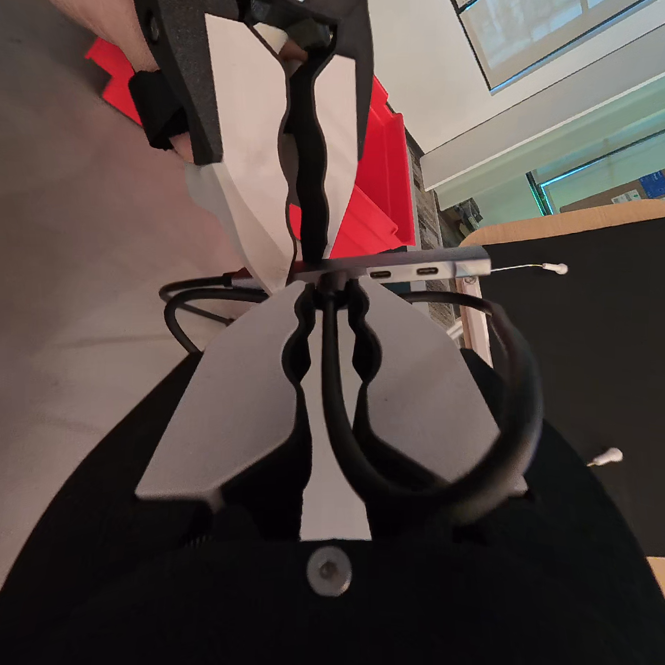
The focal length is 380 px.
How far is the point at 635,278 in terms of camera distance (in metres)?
0.355

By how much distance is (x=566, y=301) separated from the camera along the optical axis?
36.4 centimetres

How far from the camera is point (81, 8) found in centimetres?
12.6

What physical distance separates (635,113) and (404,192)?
11.551 feet

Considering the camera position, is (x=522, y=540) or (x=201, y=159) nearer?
(x=522, y=540)

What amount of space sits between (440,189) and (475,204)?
607 mm

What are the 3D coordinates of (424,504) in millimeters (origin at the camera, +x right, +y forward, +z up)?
(15, 65, -28)

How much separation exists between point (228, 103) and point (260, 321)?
69 millimetres

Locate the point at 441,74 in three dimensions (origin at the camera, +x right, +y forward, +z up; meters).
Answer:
(0.841, 2.759, 1.984)

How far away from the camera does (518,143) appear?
113.90 inches

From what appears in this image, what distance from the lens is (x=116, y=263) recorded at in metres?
0.245

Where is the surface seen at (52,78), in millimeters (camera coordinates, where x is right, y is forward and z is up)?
(-182, 238, 167)

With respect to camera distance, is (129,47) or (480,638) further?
(129,47)

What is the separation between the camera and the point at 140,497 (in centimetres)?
6.5

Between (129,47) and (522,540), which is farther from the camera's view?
(129,47)

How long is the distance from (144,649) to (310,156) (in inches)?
6.07

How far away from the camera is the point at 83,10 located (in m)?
0.127

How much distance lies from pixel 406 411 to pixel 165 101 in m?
0.128

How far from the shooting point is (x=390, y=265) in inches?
5.84

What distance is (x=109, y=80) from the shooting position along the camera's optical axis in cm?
26.9

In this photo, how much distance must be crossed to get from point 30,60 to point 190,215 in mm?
130
